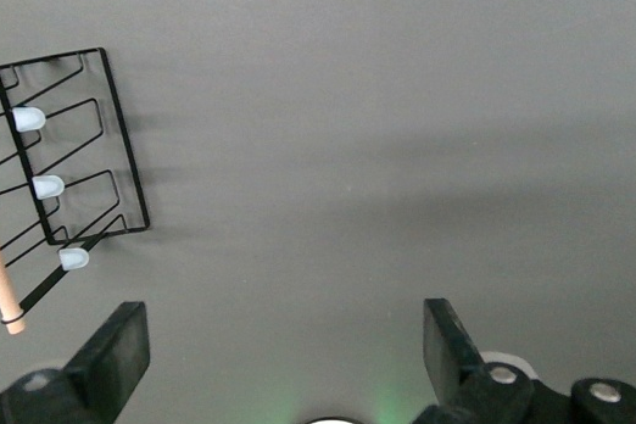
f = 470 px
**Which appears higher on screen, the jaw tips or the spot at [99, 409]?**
the jaw tips

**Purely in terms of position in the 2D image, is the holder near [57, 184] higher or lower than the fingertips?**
higher

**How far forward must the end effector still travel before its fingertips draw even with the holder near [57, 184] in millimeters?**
333 mm

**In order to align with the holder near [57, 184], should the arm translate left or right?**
left

